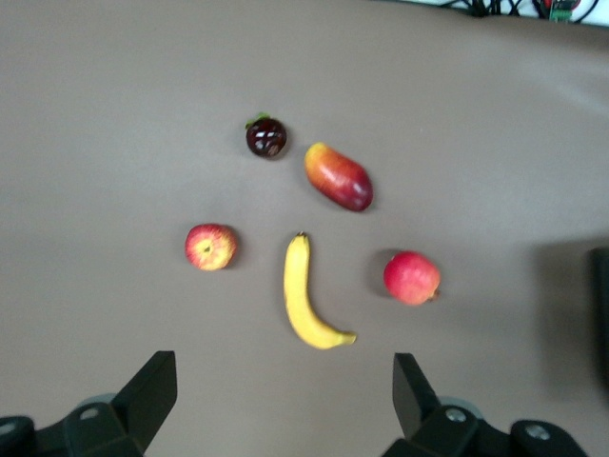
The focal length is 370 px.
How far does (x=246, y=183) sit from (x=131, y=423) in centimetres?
49.6

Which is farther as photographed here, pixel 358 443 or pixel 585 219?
pixel 358 443

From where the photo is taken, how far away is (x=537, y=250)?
22.35 inches

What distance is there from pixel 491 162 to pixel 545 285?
0.688 ft

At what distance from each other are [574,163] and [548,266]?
0.161 m

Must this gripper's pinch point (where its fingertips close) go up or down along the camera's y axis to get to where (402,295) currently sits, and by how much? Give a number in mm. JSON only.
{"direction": "down", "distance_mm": 28}

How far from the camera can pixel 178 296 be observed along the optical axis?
61.0 centimetres

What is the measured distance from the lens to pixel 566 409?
58.2 centimetres

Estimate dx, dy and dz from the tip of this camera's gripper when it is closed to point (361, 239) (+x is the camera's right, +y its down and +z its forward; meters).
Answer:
(0.095, -0.051, 0.420)

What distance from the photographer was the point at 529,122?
554 mm

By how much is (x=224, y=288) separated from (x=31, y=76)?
1.529 ft

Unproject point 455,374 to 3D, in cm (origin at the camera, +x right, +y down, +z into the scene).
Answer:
(23.8, 22.9, 59.0)

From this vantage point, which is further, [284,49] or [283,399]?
[283,399]

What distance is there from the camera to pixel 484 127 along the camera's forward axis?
22.01 inches

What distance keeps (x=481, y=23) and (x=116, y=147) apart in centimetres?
60.0

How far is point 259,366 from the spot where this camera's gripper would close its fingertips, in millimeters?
479

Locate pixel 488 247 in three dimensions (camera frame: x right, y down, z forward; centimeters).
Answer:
(28.2, 2.3, 57.2)

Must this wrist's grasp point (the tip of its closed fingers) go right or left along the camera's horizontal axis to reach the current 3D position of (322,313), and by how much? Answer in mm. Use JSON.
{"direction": "right", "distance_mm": 34}

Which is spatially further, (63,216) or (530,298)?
(63,216)

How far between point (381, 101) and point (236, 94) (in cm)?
22.6

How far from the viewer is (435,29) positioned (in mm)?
552

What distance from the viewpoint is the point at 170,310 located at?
2.010 ft

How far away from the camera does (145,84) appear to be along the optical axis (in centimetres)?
58.6

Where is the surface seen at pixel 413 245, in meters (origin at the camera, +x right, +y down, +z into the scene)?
(0.166, 0.020, 0.580)

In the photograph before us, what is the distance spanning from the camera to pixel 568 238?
22.18 inches
